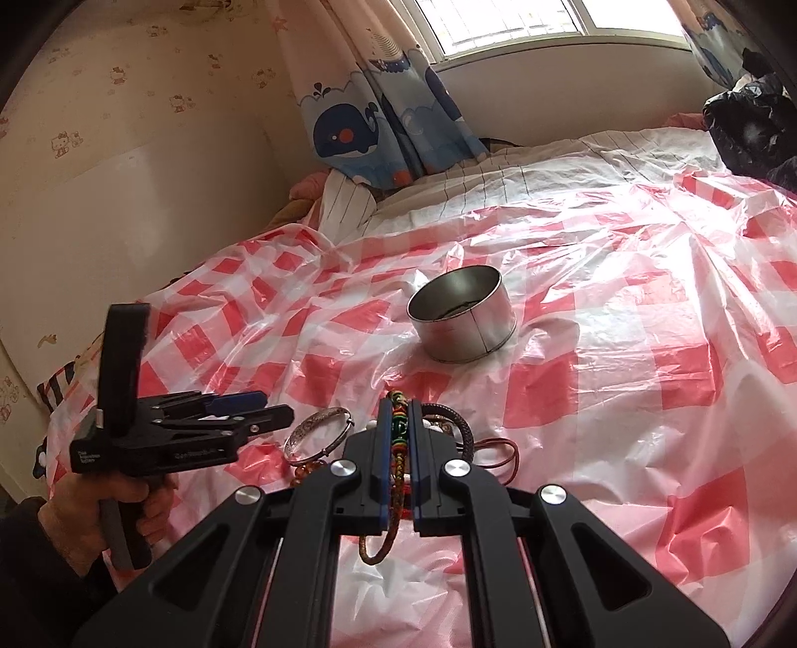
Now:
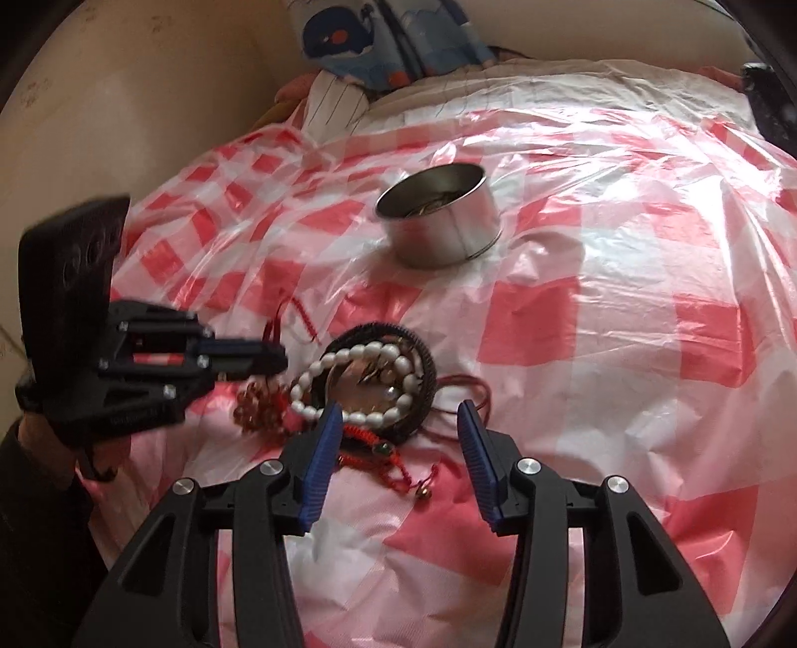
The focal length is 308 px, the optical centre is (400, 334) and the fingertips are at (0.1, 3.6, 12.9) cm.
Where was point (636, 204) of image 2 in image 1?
[620, 279]
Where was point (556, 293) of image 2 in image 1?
[559, 367]
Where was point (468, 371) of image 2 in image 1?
[497, 435]
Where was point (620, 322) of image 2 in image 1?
[611, 379]
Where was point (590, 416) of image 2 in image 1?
[594, 452]
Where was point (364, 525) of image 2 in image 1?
[425, 562]
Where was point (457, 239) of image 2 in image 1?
[478, 337]
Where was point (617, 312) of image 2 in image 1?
[608, 372]
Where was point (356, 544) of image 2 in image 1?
[419, 577]
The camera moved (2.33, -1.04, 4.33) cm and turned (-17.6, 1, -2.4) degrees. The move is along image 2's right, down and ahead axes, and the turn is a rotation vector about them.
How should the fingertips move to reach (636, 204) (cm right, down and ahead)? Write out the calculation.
Same point in image 1: (620, 279)
Lens distortion: too large to triangulate
Depth ~ 17.4 cm
Right of the camera ~ 18.8 cm
Down from the camera ~ -10.4 cm
From the fingertips = (right, down, depth) - fingertips = (18.8, -10.4, 17.4) - (0.1, 3.6, 12.9) = (18.7, -14.0, 4.5) cm
Would closing now pinch that exact spot? no
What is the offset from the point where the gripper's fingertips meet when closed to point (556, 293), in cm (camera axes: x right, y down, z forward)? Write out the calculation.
Same point in image 1: (559, 367)
Lens distortion: too large to triangulate
Depth ~ 15.6 cm
Right of the camera ~ 8.7 cm
Down from the camera ~ -2.3 cm
From the fingertips = (right, down, depth) - fingertips = (8.7, -2.3, 15.6) - (0.1, 3.6, 12.9) = (8.6, -5.9, 2.7) cm
Would closing now pinch that exact spot? no
